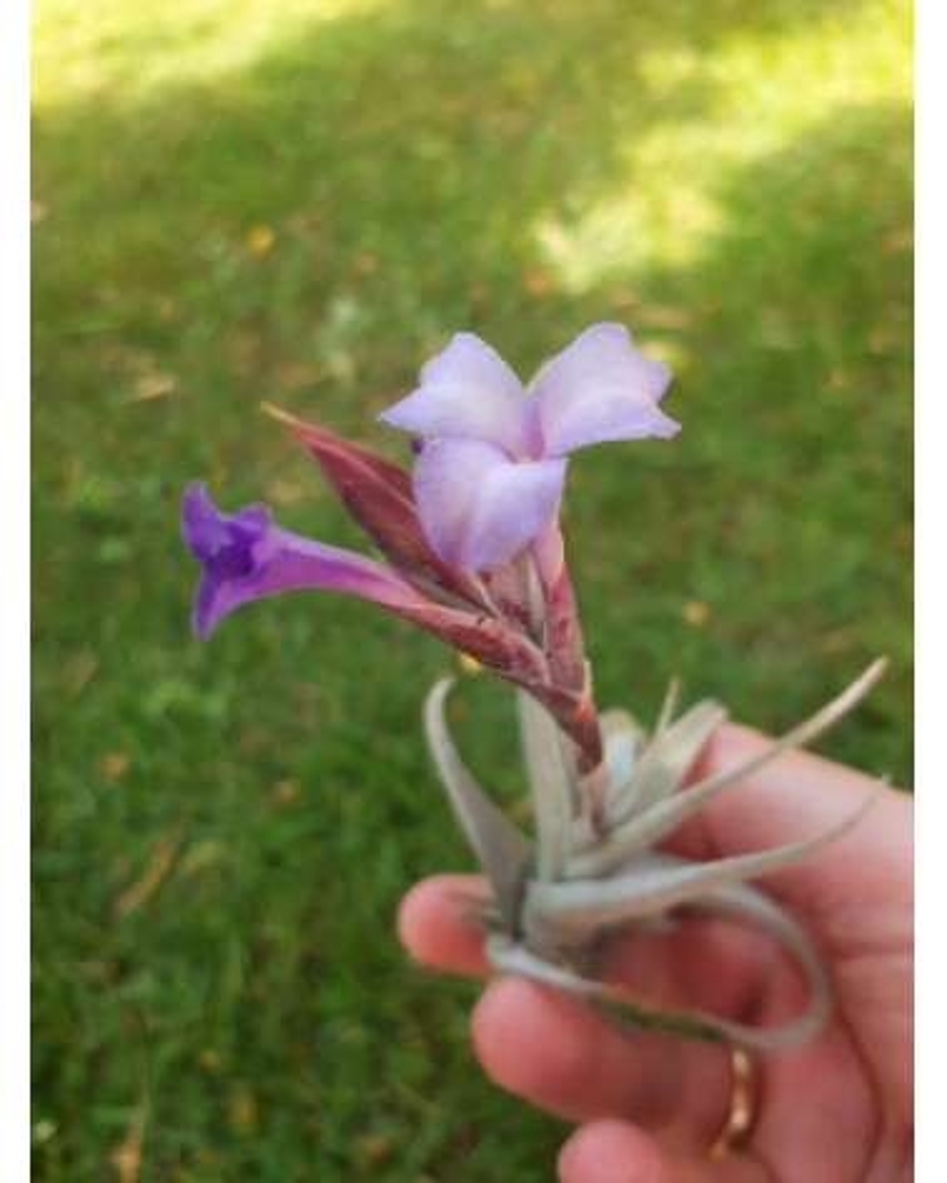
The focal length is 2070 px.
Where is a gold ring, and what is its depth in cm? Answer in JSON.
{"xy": [740, 1104], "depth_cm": 35.3}
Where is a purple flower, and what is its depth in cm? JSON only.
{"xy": [519, 434], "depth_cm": 22.6}
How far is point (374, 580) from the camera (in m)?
0.238
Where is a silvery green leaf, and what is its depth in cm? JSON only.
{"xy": [660, 883], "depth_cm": 28.8}
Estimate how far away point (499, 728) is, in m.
0.422
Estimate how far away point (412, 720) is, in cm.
42.6
